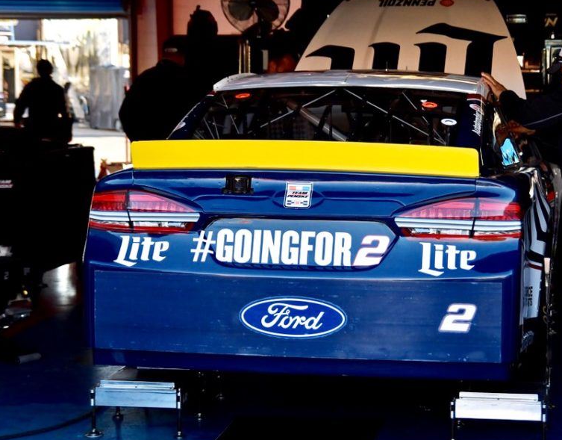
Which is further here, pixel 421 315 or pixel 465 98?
pixel 465 98

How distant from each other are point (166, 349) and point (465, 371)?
1.10m

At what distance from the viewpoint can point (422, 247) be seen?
12.4 ft

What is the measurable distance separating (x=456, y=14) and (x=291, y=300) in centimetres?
422

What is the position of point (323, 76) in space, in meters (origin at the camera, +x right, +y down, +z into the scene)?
(0.20, -0.66, 4.96)

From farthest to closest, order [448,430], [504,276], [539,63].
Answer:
1. [539,63]
2. [448,430]
3. [504,276]

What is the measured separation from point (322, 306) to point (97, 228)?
91cm

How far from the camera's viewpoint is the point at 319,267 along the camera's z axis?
3.83 m

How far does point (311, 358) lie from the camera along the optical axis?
12.7 ft

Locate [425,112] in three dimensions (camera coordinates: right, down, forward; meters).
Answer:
(0.66, -0.49, 4.86)

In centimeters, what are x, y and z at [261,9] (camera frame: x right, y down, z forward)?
(-19, -211, 1072)

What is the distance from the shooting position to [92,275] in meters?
4.04

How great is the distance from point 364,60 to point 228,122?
218 centimetres

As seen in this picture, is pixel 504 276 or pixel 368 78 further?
pixel 368 78

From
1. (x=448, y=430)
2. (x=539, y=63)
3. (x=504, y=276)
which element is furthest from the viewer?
(x=539, y=63)

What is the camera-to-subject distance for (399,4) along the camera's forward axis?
7.71 metres

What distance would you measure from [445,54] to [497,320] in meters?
3.69

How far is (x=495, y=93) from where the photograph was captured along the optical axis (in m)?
5.07

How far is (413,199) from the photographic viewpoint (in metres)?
3.79

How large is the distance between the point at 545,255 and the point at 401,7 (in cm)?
340

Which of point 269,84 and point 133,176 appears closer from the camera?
point 133,176

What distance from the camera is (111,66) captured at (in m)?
23.7

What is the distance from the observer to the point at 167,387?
13.8 feet
